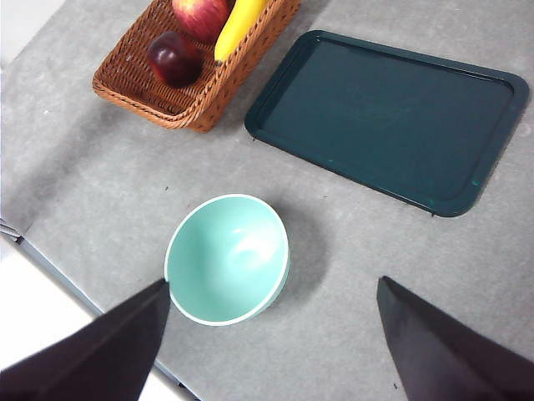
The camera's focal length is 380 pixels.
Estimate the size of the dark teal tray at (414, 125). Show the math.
Actual size ≈ 26.6 cm
Edges: (281, 64), (498, 154)
Size in pixels = √((498 - 281)² + (154 - 64)²) = 235 px
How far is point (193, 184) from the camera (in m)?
0.451
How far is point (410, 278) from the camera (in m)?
0.330
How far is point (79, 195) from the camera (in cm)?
50.4
